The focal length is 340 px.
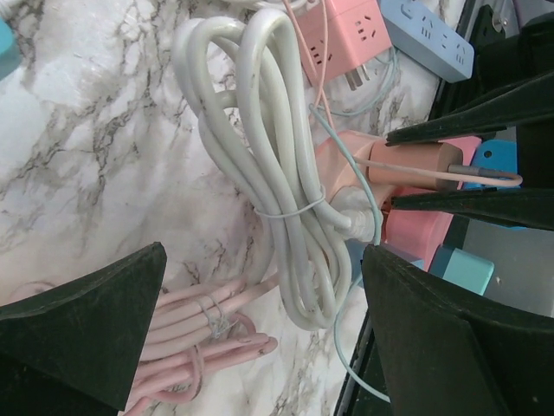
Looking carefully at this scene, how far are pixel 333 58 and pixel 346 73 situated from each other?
3.3cm

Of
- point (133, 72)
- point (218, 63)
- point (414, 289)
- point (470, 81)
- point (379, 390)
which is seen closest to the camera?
point (414, 289)

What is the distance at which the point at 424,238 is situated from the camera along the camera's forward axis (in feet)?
0.717

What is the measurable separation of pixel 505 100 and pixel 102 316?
18.3cm

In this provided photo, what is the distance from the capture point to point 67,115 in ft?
0.715

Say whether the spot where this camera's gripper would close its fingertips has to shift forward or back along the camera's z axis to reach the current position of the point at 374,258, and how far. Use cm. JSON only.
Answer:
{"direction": "back", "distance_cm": 1.9}

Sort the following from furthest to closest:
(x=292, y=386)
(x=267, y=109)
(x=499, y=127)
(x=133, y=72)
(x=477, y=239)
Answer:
(x=477, y=239) > (x=292, y=386) > (x=133, y=72) > (x=499, y=127) > (x=267, y=109)

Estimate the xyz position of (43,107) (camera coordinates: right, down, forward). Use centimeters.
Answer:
(-14.8, -6.6, 21.0)

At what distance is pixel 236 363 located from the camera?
0.235 m

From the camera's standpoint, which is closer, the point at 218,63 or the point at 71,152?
the point at 71,152

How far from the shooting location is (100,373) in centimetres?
9.5

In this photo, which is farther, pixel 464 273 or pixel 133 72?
pixel 464 273

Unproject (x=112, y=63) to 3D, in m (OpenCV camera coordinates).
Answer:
(-0.115, -0.102, 0.232)

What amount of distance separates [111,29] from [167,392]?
25.2 centimetres

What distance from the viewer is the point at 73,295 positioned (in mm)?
89

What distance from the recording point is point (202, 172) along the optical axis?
269 millimetres

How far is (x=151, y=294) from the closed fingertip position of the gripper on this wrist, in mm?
49

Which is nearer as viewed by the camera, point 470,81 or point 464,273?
point 464,273

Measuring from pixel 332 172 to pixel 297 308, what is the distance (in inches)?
3.18

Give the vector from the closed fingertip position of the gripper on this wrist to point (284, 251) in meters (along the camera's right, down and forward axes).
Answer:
(0.009, 0.001, 0.019)

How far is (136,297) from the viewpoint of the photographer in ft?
0.392

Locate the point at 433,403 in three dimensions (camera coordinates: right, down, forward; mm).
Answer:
(39, 48, 84)

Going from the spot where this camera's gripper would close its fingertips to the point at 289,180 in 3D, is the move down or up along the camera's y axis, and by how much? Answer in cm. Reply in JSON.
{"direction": "up", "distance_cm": 3.2}

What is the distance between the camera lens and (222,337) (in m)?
0.280

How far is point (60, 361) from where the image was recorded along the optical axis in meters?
0.077

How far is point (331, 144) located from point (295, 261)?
0.083 meters

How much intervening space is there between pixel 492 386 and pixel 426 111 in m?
0.432
